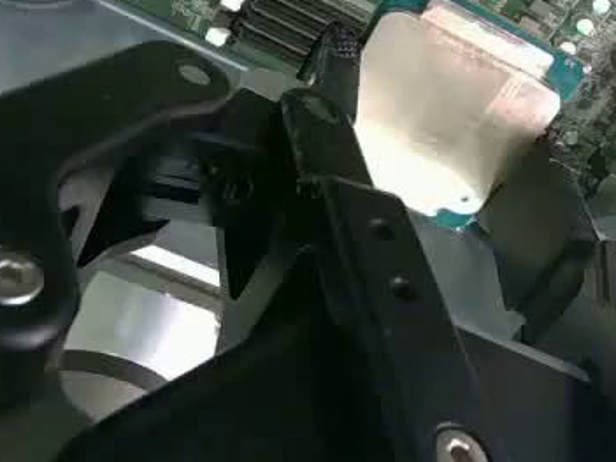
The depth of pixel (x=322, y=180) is 92 mm.
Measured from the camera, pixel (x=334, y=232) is 84 mm away.
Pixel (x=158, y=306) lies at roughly 431 mm from the camera.
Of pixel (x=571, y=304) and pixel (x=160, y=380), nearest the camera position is pixel (x=571, y=304).
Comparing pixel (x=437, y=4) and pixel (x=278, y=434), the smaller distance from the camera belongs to pixel (x=278, y=434).
